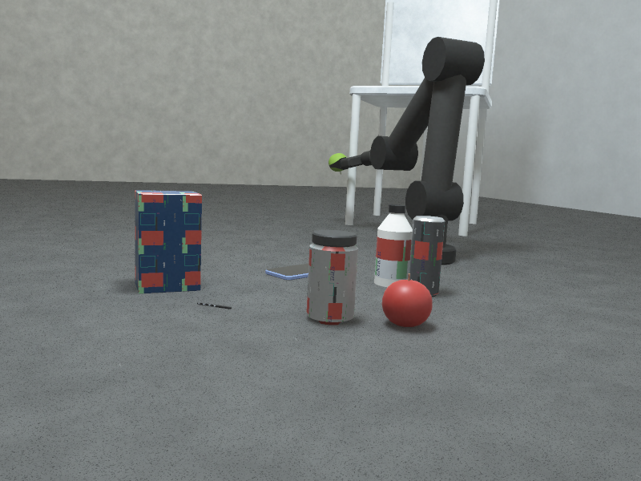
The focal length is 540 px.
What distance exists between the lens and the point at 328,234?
73.3 centimetres

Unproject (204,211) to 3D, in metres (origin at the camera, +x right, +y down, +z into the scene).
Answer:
(-0.436, -0.110, 2.039)

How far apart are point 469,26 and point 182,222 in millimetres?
1565

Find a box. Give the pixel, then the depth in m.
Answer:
(167, 240), 0.855 m

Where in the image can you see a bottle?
[393, 248]

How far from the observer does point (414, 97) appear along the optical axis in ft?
4.183

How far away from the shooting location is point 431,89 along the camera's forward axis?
1212 millimetres

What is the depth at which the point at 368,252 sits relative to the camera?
1321 mm

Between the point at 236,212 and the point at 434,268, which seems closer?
the point at 434,268

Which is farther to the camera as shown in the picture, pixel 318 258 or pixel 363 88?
pixel 363 88

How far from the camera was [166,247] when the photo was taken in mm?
855

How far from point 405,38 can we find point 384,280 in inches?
55.20

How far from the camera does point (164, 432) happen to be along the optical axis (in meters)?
0.441

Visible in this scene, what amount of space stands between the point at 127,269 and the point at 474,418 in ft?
2.396

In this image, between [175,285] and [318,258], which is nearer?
[318,258]

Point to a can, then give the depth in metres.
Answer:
(427, 252), 0.903 metres

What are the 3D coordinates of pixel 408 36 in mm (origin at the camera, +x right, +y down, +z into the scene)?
(336, -781, 2072)

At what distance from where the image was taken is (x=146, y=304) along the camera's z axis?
797mm

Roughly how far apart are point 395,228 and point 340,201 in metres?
1.829

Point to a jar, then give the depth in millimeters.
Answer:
[332, 276], 726 millimeters

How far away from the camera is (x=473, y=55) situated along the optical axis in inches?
44.83
